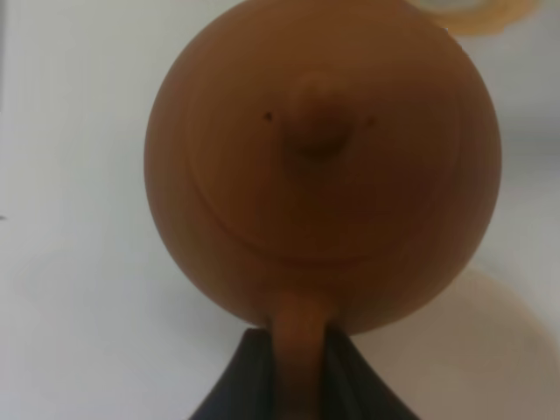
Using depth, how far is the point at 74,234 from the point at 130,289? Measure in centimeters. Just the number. 3.6
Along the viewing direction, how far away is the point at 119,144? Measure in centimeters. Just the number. 22.7
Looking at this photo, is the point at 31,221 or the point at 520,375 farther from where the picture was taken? point at 31,221
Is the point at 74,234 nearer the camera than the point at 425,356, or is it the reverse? point at 425,356
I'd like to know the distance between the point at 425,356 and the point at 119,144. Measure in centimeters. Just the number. 15.1
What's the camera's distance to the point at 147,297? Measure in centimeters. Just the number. 22.4
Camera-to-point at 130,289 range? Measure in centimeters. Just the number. 22.7
